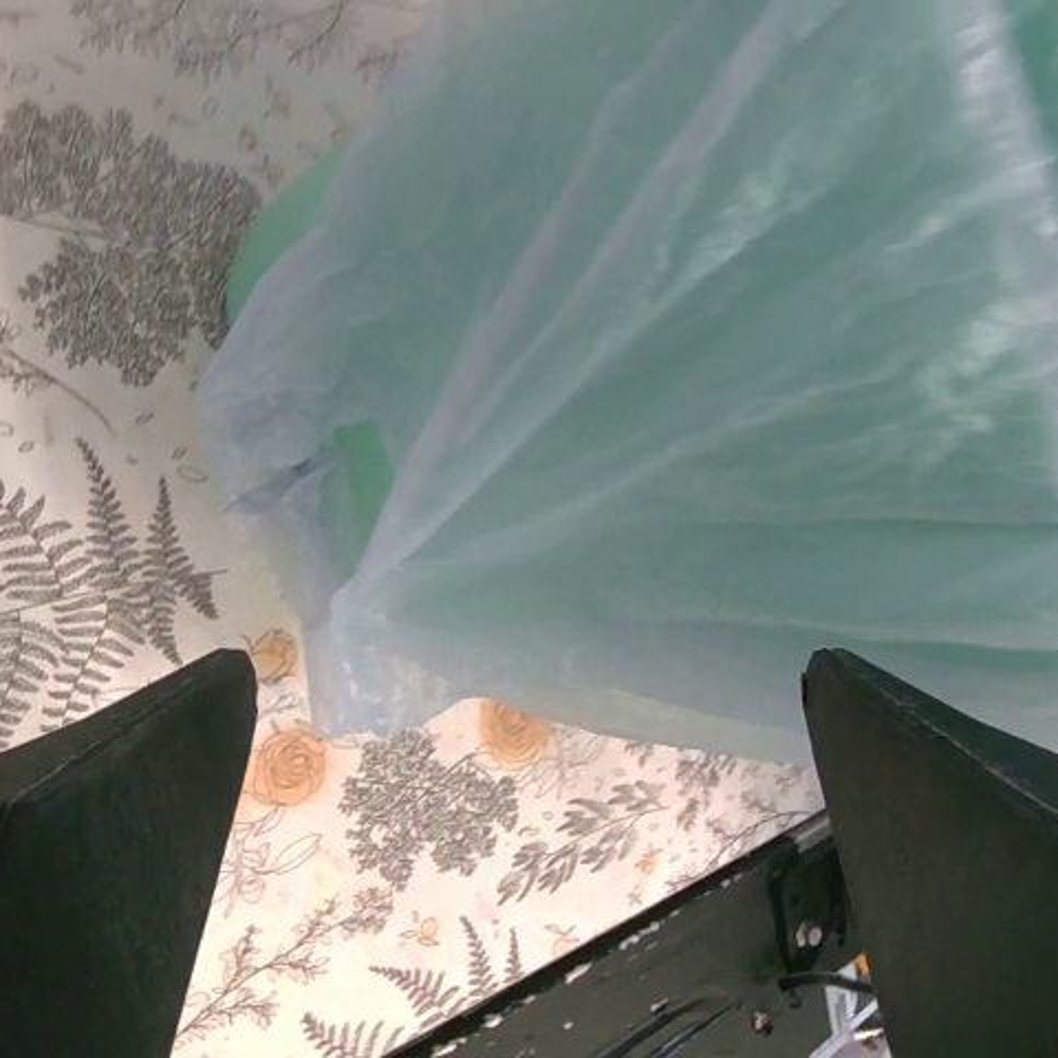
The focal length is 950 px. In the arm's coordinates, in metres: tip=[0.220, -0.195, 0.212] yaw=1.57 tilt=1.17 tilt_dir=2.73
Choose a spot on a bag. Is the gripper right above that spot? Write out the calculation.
Bag: pixel (757, 375)
Spot straight below the gripper: (105, 660)
Error right in the image ≈ 0.031 m
Error up in the image ≈ 0.048 m
Image right, in the arm's axes = (cos(yaw), sin(yaw)) = (cos(1.57), sin(1.57)) = (0.001, 1.000)
Image up, in the arm's axes = (-sin(yaw), cos(yaw)) = (-1.000, 0.001)
Move = error right × image right + error up × image up = 0.031 × (0.001, 1.000) + 0.048 × (-1.000, 0.001) = (-0.048, 0.031) m
New position = tip + move = (0.220, -0.195) + (-0.048, 0.031) = (0.172, -0.164) m
Length of the move = √((-0.048)² + 0.031²) = 0.057 m
Lined up (within 0.02 m)? 0.057 ≥ 0.02, so no
